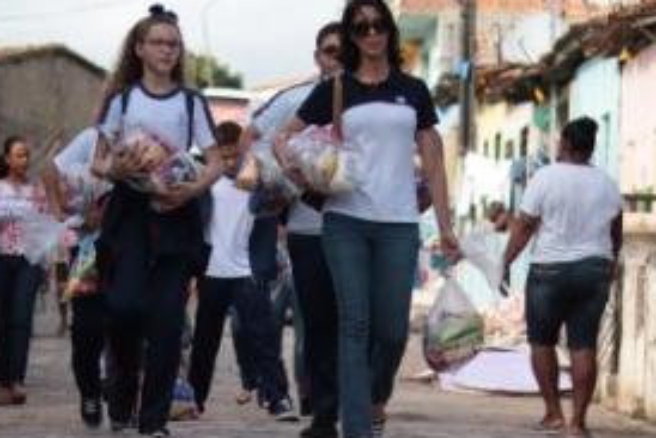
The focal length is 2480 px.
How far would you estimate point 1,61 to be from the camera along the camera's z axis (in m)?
58.5

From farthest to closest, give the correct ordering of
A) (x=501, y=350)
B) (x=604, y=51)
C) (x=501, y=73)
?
(x=501, y=73) > (x=604, y=51) > (x=501, y=350)

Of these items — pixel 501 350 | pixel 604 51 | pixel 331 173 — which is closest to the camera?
pixel 331 173

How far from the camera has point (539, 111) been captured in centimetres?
4071

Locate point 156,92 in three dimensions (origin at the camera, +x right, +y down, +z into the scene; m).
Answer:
(-0.72, -0.53, 10.37)

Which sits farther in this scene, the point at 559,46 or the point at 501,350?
the point at 559,46

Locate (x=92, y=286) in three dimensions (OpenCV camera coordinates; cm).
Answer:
(-108, 31, 1140)

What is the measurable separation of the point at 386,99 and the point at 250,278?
3208 millimetres

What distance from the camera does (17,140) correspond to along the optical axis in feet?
52.5

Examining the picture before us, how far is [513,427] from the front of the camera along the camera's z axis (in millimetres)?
14613

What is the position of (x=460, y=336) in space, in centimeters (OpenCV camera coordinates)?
(84, 74, 1580)

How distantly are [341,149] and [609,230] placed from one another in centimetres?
358

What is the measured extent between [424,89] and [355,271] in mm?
889

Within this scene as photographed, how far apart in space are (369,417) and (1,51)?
49.6 m

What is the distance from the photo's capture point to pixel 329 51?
462 inches

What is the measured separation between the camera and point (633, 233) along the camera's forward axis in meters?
18.3

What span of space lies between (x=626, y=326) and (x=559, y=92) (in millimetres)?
21048

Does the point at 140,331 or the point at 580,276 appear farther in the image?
the point at 580,276

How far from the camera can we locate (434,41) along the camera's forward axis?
177ft

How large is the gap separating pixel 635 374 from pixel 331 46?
675 centimetres

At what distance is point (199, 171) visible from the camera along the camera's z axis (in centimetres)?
1014

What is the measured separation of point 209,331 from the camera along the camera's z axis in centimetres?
1263
